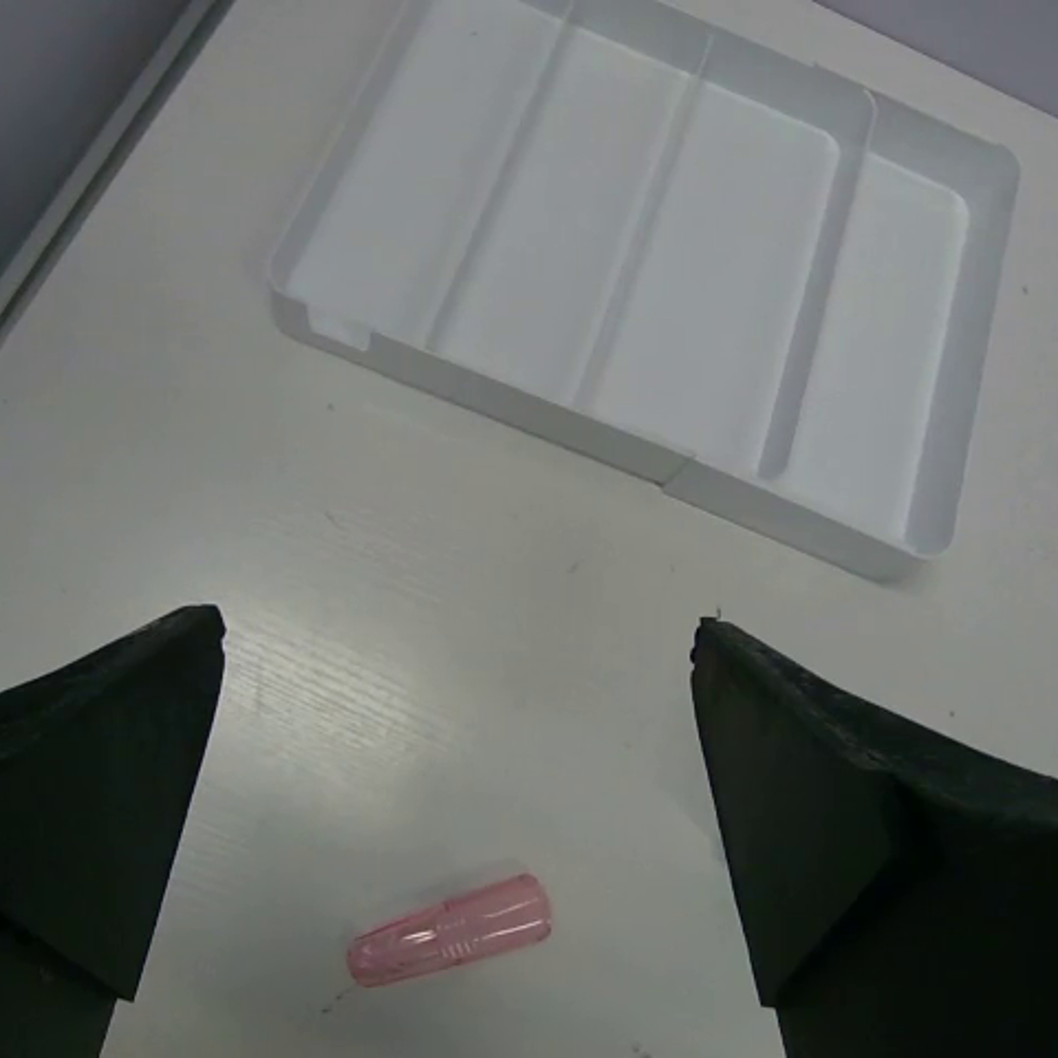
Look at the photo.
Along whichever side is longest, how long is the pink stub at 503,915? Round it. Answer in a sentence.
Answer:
The maximum extent of the pink stub at 503,915 is roughly 0.09 metres.
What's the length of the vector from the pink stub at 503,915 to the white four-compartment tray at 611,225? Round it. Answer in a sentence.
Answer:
The pink stub at 503,915 and the white four-compartment tray at 611,225 sit about 0.35 metres from each other.
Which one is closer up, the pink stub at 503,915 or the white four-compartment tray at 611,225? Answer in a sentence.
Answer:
Between the pink stub at 503,915 and the white four-compartment tray at 611,225, the one that comes first in depth is the pink stub.
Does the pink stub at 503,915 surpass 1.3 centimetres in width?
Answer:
yep
